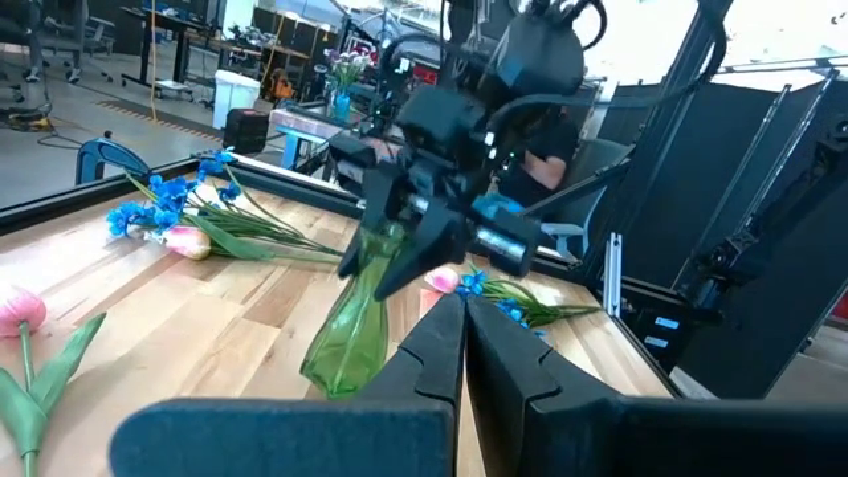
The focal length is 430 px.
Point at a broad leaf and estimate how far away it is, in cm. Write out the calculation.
Position in the image: (60, 369)
Opposite edges: (38, 403), (91, 318)
Apparent span = sqrt((91 - 38)^2 + (403 - 318)^2) = 100 px
Physical span ≈ 6.8 cm
Depth = focal length * physical span / apparent span = 430 * 6.8 / 100 = 29.2 cm
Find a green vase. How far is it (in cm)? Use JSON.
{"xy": [346, 355], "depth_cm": 27.9}
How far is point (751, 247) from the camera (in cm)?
76.3
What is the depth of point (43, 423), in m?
0.243
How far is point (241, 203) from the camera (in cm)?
66.7
